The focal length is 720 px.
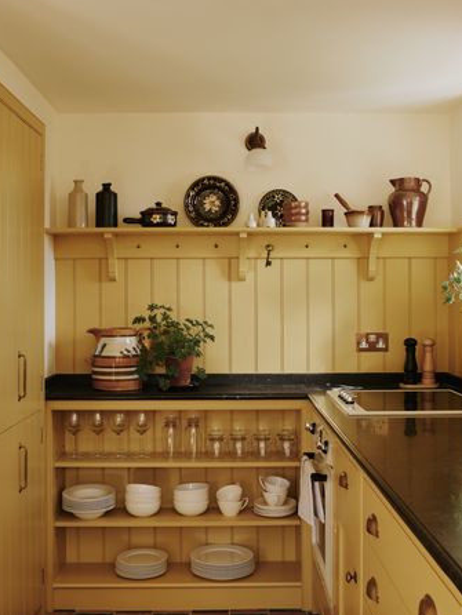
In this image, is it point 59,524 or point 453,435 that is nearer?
point 453,435

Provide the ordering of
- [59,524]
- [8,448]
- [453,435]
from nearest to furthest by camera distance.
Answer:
[453,435]
[8,448]
[59,524]

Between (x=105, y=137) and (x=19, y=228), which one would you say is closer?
(x=19, y=228)

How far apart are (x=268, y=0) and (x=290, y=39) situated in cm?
36

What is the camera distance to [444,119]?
3748 mm

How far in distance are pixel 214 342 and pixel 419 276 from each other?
1116mm

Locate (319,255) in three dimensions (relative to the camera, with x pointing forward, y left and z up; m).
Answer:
(3.69, -0.45, 0.26)

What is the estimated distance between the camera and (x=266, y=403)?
10.8ft

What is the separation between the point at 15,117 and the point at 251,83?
104 cm

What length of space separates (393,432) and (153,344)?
4.56 ft

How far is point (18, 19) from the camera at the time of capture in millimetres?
2586

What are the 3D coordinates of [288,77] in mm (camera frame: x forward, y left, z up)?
(3201, -254, 1002)

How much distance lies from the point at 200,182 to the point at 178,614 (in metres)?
2.09

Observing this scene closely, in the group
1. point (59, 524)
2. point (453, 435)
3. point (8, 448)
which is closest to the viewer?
point (453, 435)

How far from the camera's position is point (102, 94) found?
3.44m

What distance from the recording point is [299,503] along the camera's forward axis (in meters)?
2.98

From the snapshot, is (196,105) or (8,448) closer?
(8,448)

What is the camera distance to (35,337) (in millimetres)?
3139

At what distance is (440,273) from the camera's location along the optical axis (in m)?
3.72

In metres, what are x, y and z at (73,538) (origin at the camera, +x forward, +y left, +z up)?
(3.58, 0.79, -1.16)

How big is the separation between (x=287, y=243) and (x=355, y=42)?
116cm

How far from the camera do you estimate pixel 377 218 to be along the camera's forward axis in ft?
11.6

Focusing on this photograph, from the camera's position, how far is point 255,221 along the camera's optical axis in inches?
144
